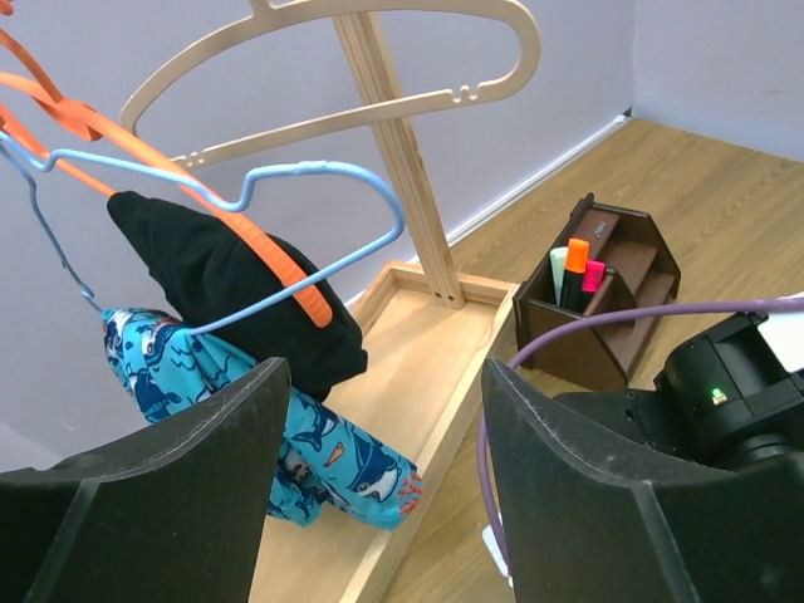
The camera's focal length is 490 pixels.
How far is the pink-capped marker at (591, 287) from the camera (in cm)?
56.4
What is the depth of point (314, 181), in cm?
71.7
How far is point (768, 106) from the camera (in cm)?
79.9
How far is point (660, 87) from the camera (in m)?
0.933
